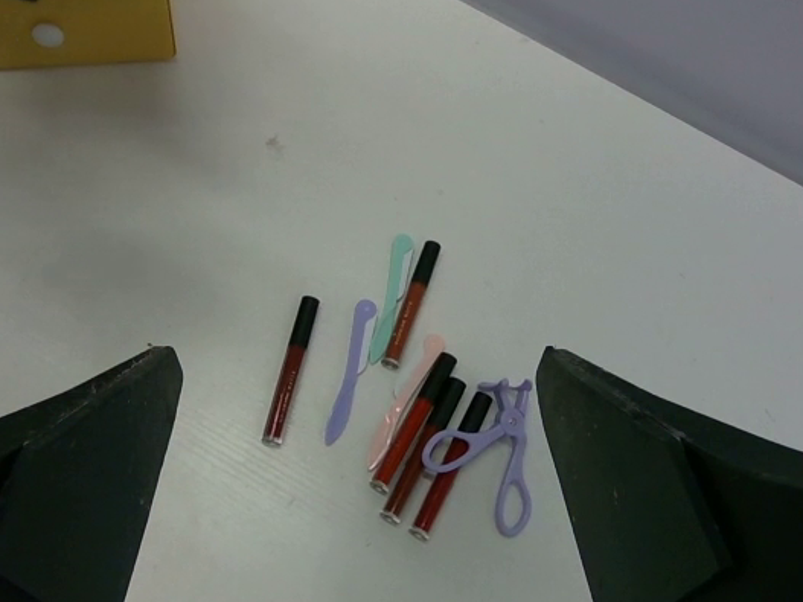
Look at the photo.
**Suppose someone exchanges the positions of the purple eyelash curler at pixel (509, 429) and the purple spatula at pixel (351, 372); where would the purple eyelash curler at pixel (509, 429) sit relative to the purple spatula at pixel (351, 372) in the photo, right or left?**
Left.

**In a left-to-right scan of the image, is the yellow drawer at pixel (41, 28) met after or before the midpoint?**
Before.

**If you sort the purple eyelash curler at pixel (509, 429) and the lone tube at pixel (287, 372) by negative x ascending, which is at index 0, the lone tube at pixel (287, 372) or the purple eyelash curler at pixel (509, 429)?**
The purple eyelash curler.

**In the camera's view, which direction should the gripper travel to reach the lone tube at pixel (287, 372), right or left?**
Left.

